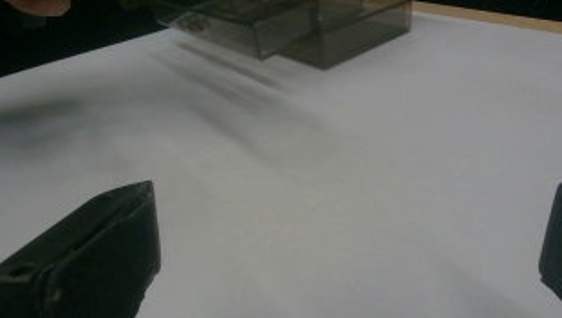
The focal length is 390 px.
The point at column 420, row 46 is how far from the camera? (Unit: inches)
15.5

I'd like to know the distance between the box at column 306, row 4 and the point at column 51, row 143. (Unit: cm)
24.6

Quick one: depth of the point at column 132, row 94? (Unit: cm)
40.0

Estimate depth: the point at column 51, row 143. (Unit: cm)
34.0

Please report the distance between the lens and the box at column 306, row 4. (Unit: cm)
34.9

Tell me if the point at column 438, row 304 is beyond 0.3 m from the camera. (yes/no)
no

